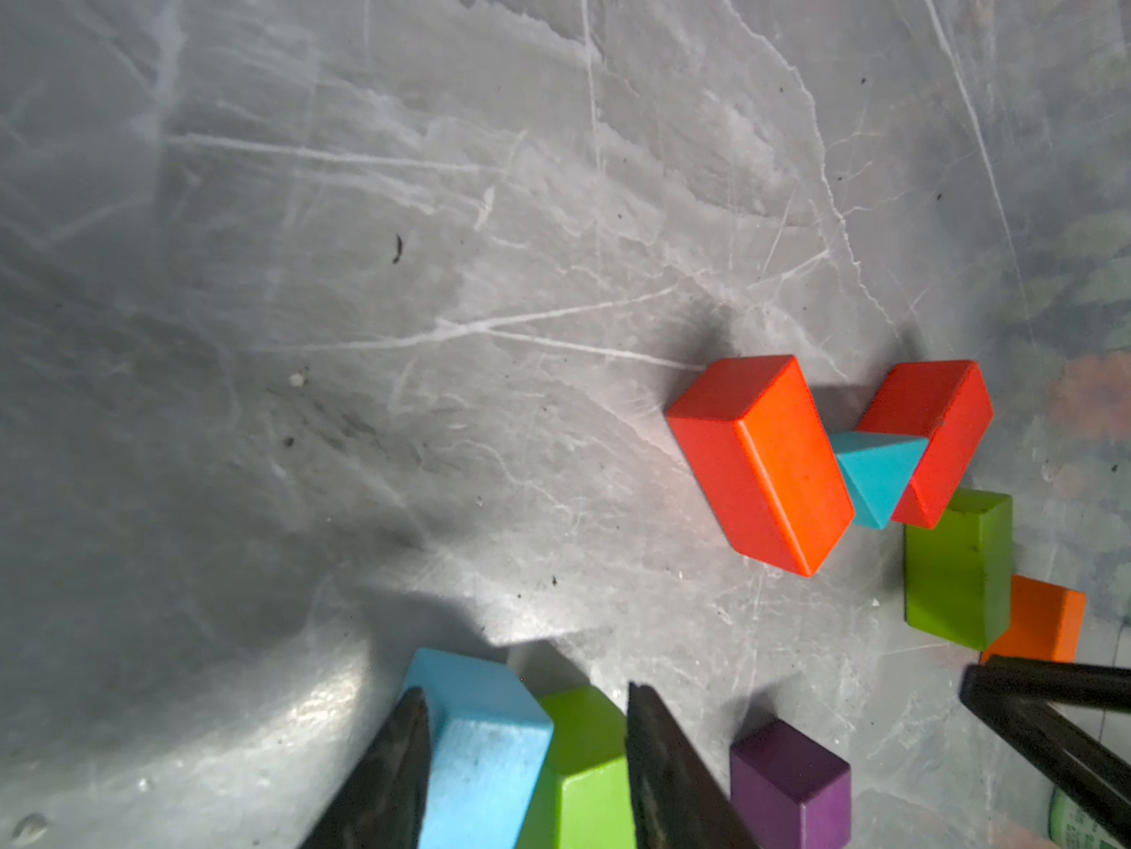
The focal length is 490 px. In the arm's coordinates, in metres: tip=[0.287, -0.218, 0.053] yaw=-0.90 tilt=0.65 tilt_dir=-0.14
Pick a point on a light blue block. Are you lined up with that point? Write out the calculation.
Light blue block: at (490, 727)
Going straight down, the gripper lands at: (472, 630)
Gap right in the picture ≈ -0.008 m, ignoring height (the point only appears right of the landing spot because of the viewpoint)
Gap up in the picture ≈ -0.005 m
Picture right, in the arm's axes = (cos(yaw), sin(yaw)) = (cos(-0.90), sin(-0.90)) = (0.622, -0.783)
Picture up, in the arm's axes = (-sin(yaw), cos(yaw)) = (0.783, 0.622)
Move = gap right × picture right + gap up × picture up = -0.008 × (0.622, -0.783) + (-0.005) × (0.783, 0.622) = (-0.009, 0.003) m
New position = tip + move = (0.287, -0.218) + (-0.009, 0.003) = (0.278, -0.215) m
Distance to move = √((-0.009)² + 0.003²) = 0.009 m
Lined up (within 0.02 m)? 0.009 < 0.02, so yes
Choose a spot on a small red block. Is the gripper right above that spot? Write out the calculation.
Small red block: at (745, 420)
Going straight down, the gripper lands at: (472, 630)
Gap right in the picture ≈ 0.067 m
Gap up in the picture ≈ 0.053 m
Picture right, in the arm's axes = (cos(yaw), sin(yaw)) = (cos(-0.90), sin(-0.90)) = (0.622, -0.783)
Picture up, in the arm's axes = (-sin(yaw), cos(yaw)) = (0.783, 0.622)
Move = gap right × picture right + gap up × picture up = 0.067 × (0.622, -0.783) + 0.053 × (0.783, 0.622) = (0.083, -0.019) m
New position = tip + move = (0.287, -0.218) + (0.083, -0.019) = (0.370, -0.237) m
Distance to move = √(0.083² + (-0.019)²) = 0.085 m
Lined up (within 0.02 m)? 0.085 ≥ 0.02, so no
